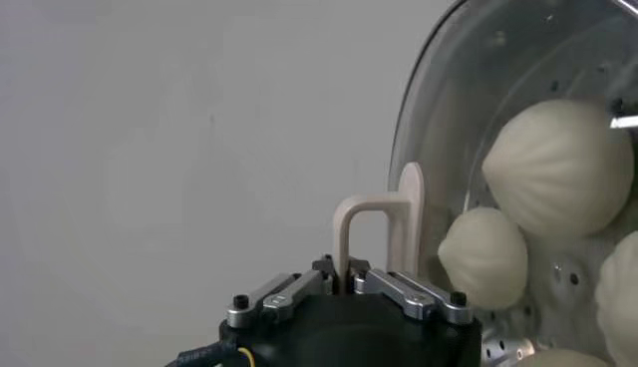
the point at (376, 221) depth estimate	49.6 cm
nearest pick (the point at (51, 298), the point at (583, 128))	The point at (583, 128)
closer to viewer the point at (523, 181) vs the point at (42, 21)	The point at (523, 181)
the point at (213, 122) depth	48.1 cm
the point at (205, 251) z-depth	49.4 cm
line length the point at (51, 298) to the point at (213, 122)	36.8 cm
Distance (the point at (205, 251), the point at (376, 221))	26.2 cm
